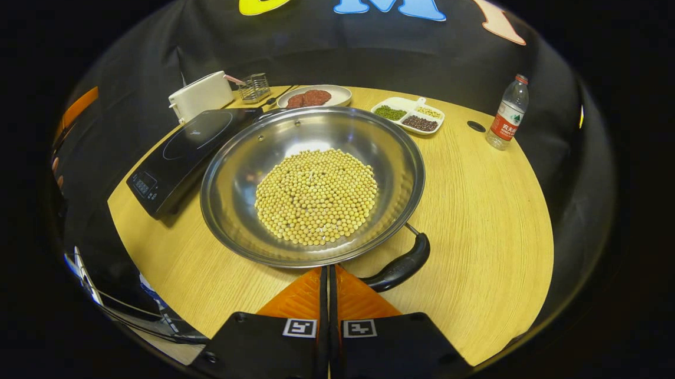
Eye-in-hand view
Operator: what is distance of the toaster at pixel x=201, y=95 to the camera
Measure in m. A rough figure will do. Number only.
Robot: 0.43
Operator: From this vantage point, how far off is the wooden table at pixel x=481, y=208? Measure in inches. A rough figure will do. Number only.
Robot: 9
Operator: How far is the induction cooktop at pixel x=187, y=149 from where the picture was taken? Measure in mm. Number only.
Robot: 295
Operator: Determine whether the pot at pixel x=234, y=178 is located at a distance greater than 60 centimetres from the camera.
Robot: No.
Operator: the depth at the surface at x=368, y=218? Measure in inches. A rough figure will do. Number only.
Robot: 9
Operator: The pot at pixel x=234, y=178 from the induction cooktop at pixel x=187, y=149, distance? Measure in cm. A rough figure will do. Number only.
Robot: 20
